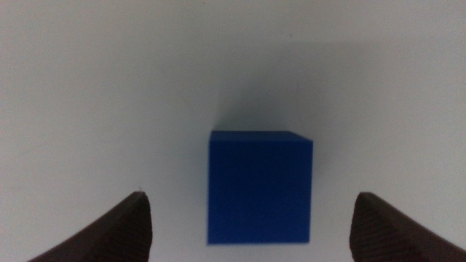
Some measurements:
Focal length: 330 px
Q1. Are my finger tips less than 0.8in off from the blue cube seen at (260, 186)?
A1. Nope.

